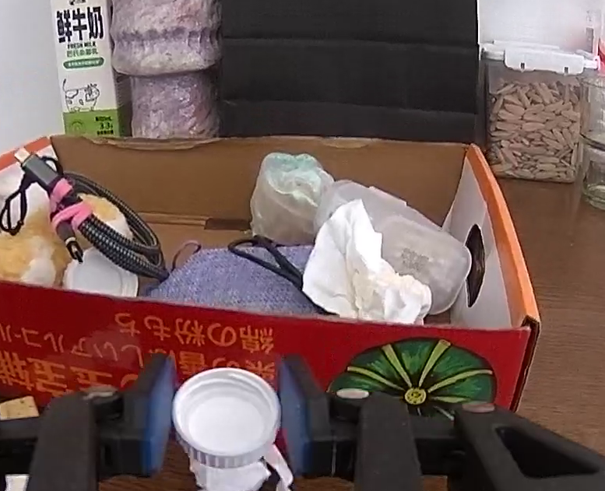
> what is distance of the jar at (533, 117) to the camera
518mm
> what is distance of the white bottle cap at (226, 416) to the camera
126mm
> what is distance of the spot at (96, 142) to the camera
430mm
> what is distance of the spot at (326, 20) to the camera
533mm
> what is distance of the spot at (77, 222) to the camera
287mm
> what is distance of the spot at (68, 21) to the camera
609mm
